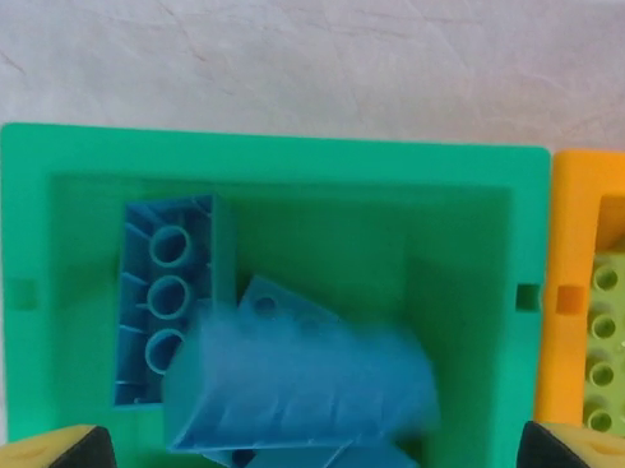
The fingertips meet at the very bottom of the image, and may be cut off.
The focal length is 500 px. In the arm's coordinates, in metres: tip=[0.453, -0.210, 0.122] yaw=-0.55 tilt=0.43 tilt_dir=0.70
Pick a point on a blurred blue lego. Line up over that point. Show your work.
Blurred blue lego: at (300, 381)
Going straight down, the gripper lands at: (291, 384)
Offset right in the picture: about 0.002 m
Offset up in the picture: about 0.000 m
Picture right, in the arm's axes = (cos(yaw), sin(yaw)) = (cos(-0.55), sin(-0.55)) = (0.853, -0.523)
Picture up, in the arm's axes = (-sin(yaw), cos(yaw)) = (0.523, 0.853)
Move = offset right * picture right + offset up * picture up = 0.002 * (0.853, -0.523) + 0.000 * (0.523, 0.853) = (0.002, -0.001) m
New position = tip + move = (0.453, -0.210) + (0.002, -0.001) = (0.455, -0.211) m
Length of the move = sqrt(0.002^2 + (-0.001)^2) = 0.002 m
Lined up already (within 0.02 m)? 0.002 < 0.02, so yes
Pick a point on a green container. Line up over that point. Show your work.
Green container: at (268, 152)
Going straight down, the gripper lands at: (291, 384)
Offset right in the picture: about -0.007 m
Offset up in the picture: about 0.059 m
Picture right, in the arm's axes = (cos(yaw), sin(yaw)) = (cos(-0.55), sin(-0.55)) = (0.853, -0.523)
Picture up, in the arm's axes = (-sin(yaw), cos(yaw)) = (0.523, 0.853)
Move = offset right * picture right + offset up * picture up = -0.007 * (0.853, -0.523) + 0.059 * (0.523, 0.853) = (0.025, 0.054) m
New position = tip + move = (0.453, -0.210) + (0.025, 0.054) = (0.478, -0.156) m
Length of the move = sqrt(0.025^2 + 0.054^2) = 0.060 m
Lined up already (within 0.02 m)? 0.060 >= 0.02, so no
